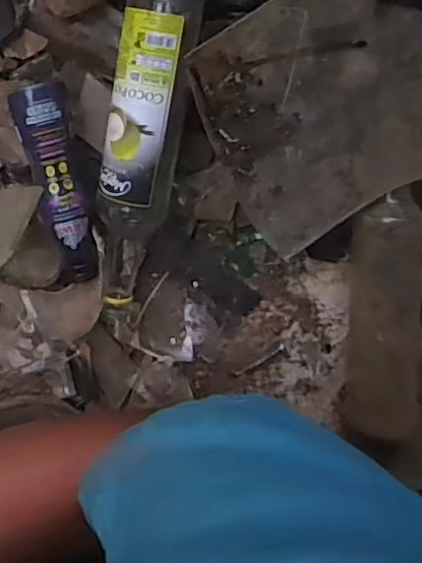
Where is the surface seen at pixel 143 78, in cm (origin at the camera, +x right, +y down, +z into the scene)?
(-4.8, -14.8, 41.1)

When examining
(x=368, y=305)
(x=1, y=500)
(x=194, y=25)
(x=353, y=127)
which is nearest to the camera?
(x=1, y=500)

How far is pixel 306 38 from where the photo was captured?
0.43 m

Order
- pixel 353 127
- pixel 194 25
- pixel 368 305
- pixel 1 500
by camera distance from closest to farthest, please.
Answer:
pixel 1 500 → pixel 194 25 → pixel 353 127 → pixel 368 305

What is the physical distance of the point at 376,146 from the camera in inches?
19.08

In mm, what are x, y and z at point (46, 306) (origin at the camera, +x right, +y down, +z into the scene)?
(-138, 18, 502)

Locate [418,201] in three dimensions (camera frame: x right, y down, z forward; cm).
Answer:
(17.7, -7.3, 53.2)

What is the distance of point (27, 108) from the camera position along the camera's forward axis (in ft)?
1.39

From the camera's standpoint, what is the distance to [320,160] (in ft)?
1.56

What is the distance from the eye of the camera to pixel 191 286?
1.779 feet

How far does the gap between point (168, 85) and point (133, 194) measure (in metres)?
0.09

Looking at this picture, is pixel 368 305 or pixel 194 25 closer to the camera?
pixel 194 25

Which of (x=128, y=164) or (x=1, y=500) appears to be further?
(x=128, y=164)

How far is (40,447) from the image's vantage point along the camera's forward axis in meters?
0.39

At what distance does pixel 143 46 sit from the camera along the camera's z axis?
0.40 metres

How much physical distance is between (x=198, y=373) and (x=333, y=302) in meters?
0.14

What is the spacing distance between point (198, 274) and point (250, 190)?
10.5 cm

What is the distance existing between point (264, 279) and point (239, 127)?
17.4 centimetres

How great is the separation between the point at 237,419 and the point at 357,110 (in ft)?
0.84

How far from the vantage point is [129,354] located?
537mm

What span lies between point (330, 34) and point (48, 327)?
0.32m

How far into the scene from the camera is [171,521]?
307 mm
